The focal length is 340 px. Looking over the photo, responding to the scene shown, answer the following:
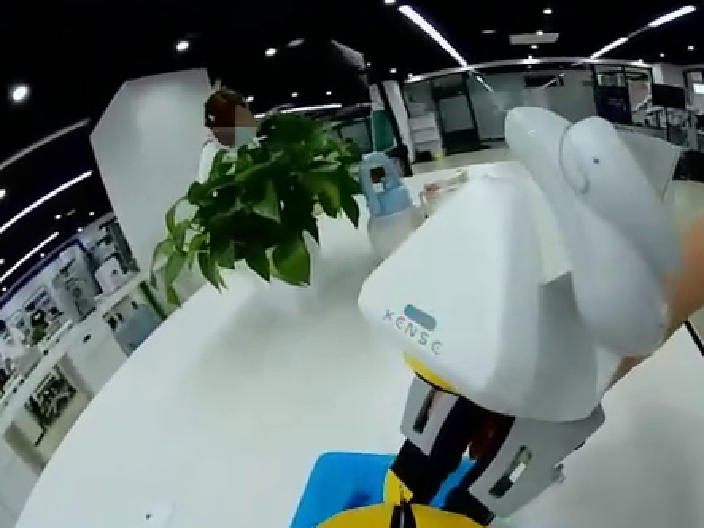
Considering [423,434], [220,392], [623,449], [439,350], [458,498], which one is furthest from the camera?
[220,392]

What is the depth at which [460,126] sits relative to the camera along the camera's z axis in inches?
212.56

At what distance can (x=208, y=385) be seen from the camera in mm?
473

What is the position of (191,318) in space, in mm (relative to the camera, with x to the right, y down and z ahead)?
(-425, 121, 801)

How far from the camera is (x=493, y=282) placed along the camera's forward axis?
63mm

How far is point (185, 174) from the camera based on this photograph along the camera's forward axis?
2660mm

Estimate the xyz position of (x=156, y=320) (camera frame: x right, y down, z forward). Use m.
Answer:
(-2.114, 0.473, 3.120)

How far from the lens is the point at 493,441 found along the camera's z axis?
0.117 m

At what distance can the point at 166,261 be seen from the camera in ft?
1.721

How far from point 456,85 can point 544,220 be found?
616.0cm

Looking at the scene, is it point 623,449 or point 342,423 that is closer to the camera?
point 623,449

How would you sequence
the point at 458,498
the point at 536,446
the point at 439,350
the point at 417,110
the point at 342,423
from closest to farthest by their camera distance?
the point at 439,350 → the point at 536,446 → the point at 458,498 → the point at 342,423 → the point at 417,110

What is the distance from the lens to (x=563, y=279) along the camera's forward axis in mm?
58

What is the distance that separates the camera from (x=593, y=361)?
61 mm

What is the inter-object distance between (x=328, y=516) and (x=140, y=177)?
10.057 feet

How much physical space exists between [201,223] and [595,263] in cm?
53.0

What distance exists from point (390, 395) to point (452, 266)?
0.291 metres

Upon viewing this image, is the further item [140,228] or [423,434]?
[140,228]

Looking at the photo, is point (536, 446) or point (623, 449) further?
point (623, 449)

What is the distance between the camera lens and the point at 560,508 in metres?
0.153

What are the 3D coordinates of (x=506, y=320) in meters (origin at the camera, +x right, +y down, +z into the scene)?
(0.030, 0.010, 0.060)

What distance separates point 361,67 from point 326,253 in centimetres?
148.2

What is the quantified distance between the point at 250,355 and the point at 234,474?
9.26 inches
